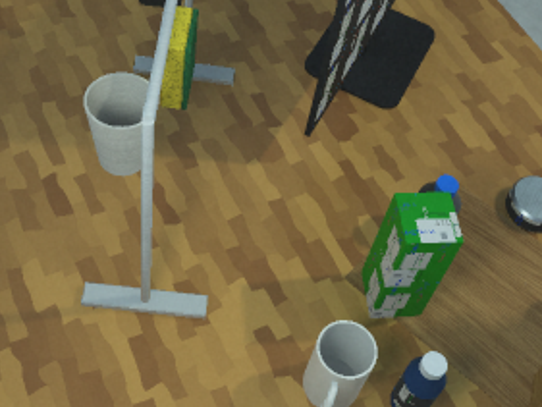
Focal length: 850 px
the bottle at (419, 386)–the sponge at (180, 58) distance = 18.5 inches.
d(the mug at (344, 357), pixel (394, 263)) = 6.0 inches.
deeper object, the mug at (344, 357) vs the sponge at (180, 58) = The mug.
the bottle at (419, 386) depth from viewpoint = 39.8 inches.
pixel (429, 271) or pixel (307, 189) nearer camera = Pixel (429, 271).
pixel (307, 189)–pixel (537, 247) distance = 13.7 inches.
